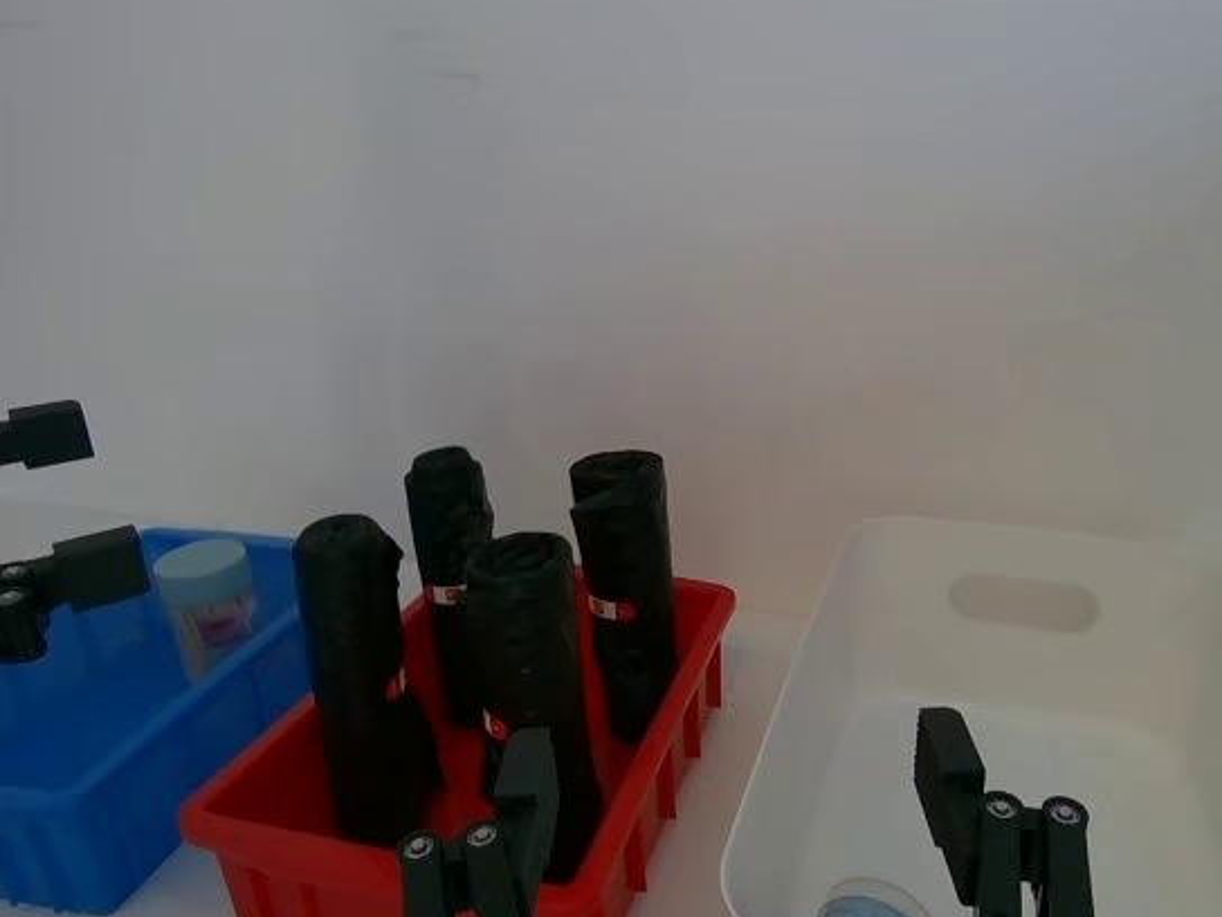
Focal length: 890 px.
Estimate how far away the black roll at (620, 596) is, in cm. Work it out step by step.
Real size ≈ 4.1 cm
Opposite edges: (591, 599), (671, 593)
Apparent size = √((671 - 591)² + (599 - 593)²) = 80 px
Distance = focal length × real size / apparent size = 890 × 4.1 / 80 = 45.6 cm
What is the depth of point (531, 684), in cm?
35.4
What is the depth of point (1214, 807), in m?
0.402
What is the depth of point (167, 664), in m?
0.562
